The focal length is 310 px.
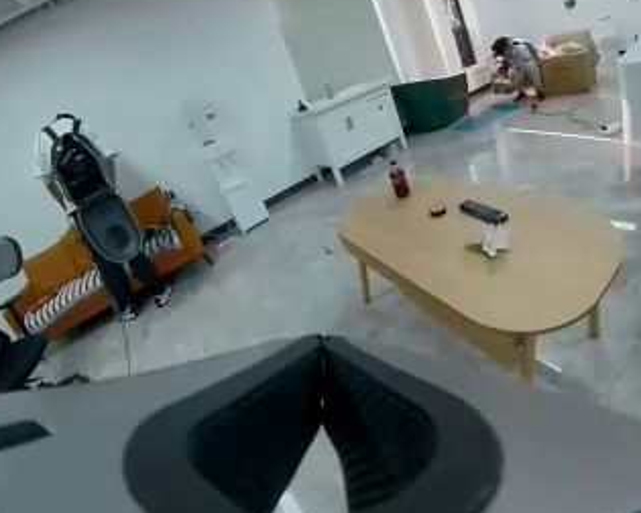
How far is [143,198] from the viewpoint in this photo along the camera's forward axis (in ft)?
8.129

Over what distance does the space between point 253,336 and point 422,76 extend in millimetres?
4007

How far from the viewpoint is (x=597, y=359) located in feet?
2.591

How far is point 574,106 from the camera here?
2305mm

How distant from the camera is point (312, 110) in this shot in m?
2.620

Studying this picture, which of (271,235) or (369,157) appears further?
(369,157)

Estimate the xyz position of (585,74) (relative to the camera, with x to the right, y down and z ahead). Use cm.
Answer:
(301.0, -189.6, 239.7)

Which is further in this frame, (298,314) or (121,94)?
(121,94)

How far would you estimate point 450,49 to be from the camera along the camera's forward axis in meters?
3.758

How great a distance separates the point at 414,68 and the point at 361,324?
3716 millimetres

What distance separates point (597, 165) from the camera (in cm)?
149.9

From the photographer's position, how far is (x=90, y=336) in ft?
7.193

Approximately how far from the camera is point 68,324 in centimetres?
210.3

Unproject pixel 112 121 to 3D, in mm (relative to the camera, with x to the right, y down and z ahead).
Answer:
(-1869, -1123, 2267)

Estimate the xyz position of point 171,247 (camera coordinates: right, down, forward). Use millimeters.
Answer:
(-1126, -42, 2238)

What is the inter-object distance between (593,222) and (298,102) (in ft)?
9.715

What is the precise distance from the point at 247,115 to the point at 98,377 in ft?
8.274

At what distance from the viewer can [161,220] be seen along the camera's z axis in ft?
8.425

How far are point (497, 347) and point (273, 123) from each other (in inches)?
114.41

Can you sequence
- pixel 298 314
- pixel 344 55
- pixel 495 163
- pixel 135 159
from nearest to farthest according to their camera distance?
pixel 298 314
pixel 495 163
pixel 135 159
pixel 344 55

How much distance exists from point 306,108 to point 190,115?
3.834 ft

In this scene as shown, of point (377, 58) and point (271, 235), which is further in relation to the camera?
point (377, 58)

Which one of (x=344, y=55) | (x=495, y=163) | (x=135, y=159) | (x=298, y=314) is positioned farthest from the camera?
(x=344, y=55)
